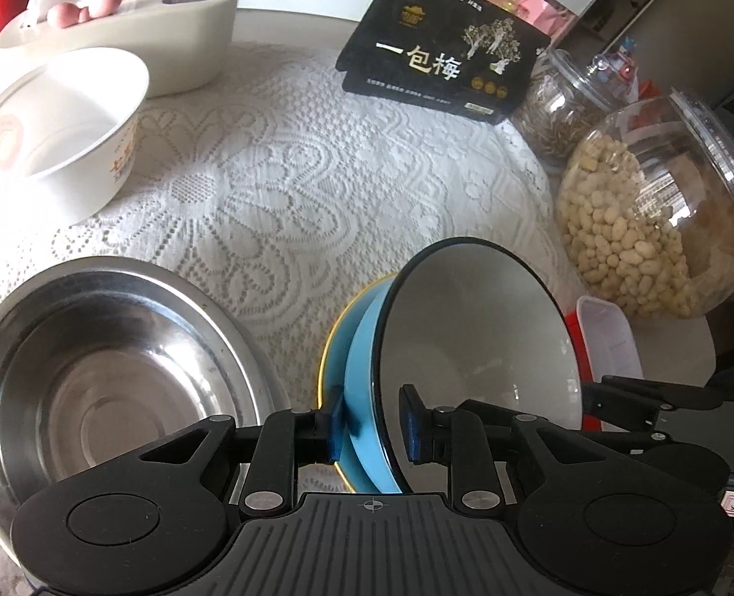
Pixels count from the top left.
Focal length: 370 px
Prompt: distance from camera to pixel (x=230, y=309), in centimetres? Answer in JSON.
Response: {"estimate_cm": 23.1}

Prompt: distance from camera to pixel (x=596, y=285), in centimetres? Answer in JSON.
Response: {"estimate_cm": 37.1}

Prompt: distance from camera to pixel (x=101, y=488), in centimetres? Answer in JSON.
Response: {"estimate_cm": 5.2}

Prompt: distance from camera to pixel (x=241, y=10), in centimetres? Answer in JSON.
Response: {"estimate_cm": 111.2}

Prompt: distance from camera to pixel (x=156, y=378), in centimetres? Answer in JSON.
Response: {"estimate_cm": 18.5}

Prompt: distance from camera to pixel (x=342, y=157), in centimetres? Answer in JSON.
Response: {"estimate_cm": 32.5}

